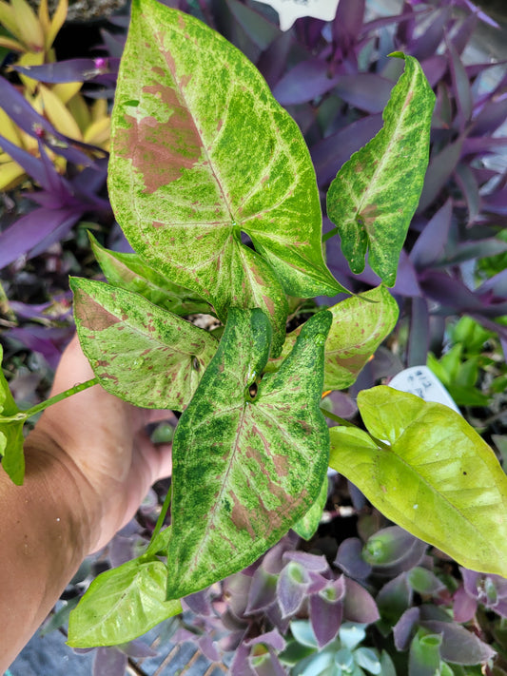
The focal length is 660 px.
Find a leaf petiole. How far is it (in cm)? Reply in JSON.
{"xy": [59, 397], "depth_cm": 29.8}
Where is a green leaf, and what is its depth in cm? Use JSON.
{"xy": [247, 451], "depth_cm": 27.2}
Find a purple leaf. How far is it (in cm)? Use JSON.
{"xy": [70, 69], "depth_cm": 52.0}
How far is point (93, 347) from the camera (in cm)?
28.4
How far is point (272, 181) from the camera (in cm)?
26.5
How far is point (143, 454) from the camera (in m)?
0.499
